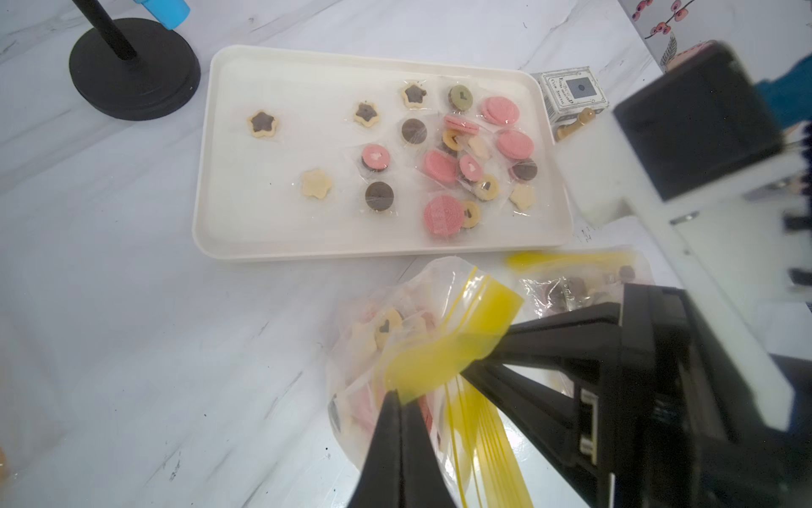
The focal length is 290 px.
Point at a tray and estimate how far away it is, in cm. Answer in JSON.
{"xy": [308, 254], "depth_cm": 27.3}
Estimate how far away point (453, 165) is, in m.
0.323
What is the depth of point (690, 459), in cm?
7.5
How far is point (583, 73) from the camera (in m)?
0.402
